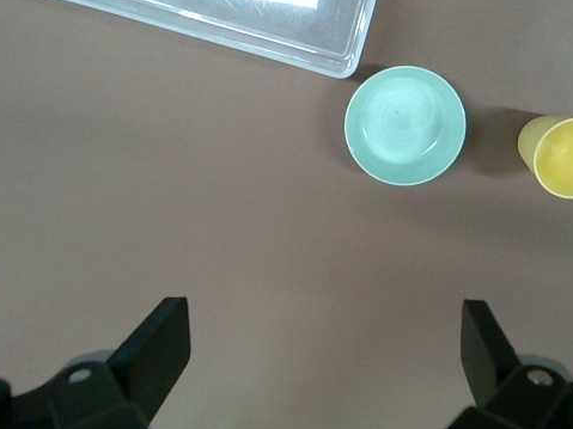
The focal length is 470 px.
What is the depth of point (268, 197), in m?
0.525
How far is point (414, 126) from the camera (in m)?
0.503
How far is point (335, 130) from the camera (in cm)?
50.7
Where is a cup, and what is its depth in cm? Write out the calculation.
Position in the image: (570, 153)
Edges: (568, 117), (568, 197)
Size in pixels = 197 - 117 = 80 px
Physical size ≈ 8.3 cm
Depth = focal length * physical size / size in pixels = 470 * 8.3 / 80 = 48.8 cm
